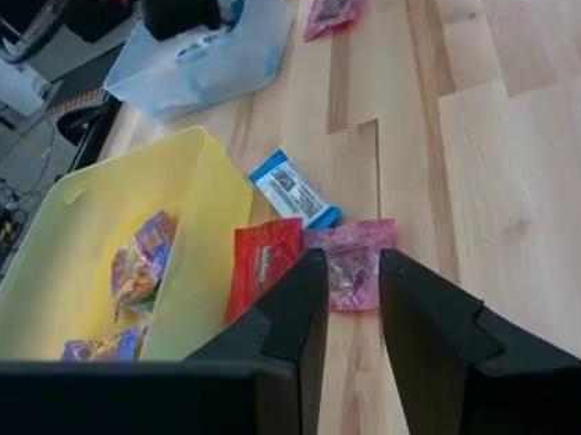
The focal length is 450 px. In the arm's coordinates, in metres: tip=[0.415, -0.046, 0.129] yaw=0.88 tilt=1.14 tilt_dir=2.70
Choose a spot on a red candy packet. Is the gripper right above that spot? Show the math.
Red candy packet: pixel (267, 242)
Spot straight below the gripper: (478, 408)
Offset right in the image ≈ -0.106 m
Offset up in the image ≈ 0.111 m
Image right, in the arm's axes = (cos(yaw), sin(yaw)) = (cos(0.88), sin(0.88)) = (0.637, 0.771)
Image up, in the arm's axes = (-sin(yaw), cos(yaw)) = (-0.771, 0.637)
Move = offset right · image right + offset up · image up = -0.106 · (0.637, 0.771) + 0.111 · (-0.771, 0.637) = (-0.153, -0.011) m
Target = tip + move = (0.415, -0.046) + (-0.153, -0.011) = (0.262, -0.057) m
Length of the move = √((-0.153)² + (-0.011)²) = 0.153 m
Lined up (within 0.02 m)? 0.153 ≥ 0.02, so no
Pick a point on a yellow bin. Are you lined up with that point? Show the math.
Yellow bin: pixel (177, 177)
Spot straight below the gripper: (478, 408)
Offset right in the image ≈ -0.190 m
Offset up in the image ≈ 0.194 m
Image right, in the arm's axes = (cos(yaw), sin(yaw)) = (cos(0.88), sin(0.88)) = (0.637, 0.771)
Image up, in the arm's axes = (-sin(yaw), cos(yaw)) = (-0.771, 0.637)
Move = offset right · image right + offset up · image up = -0.190 · (0.637, 0.771) + 0.194 · (-0.771, 0.637) = (-0.271, -0.023) m
Target = tip + move = (0.415, -0.046) + (-0.271, -0.023) = (0.144, -0.069) m
Length of the move = √((-0.271)² + (-0.023)²) = 0.272 m
Lined up (within 0.02 m)? 0.272 ≥ 0.02, so no
